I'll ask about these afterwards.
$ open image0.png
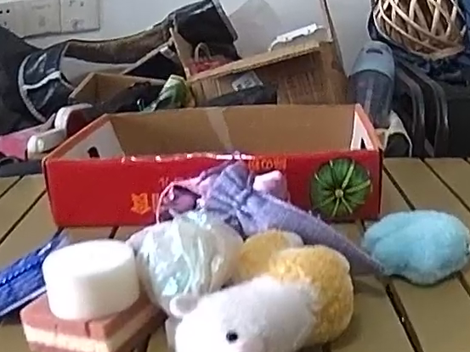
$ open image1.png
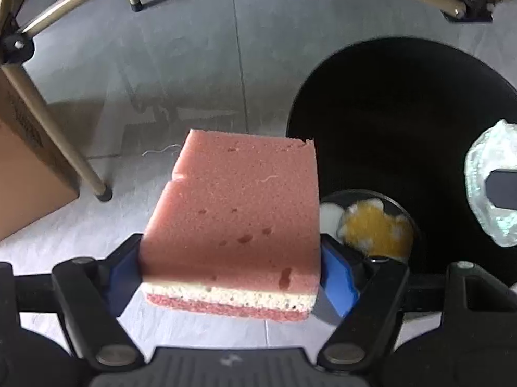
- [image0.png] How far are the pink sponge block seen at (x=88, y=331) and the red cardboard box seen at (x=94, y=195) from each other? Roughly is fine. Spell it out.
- twenty-six centimetres
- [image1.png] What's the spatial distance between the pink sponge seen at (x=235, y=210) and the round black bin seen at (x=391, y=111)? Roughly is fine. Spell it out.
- twenty-six centimetres
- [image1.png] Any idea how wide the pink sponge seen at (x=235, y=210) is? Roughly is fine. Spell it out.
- seven centimetres
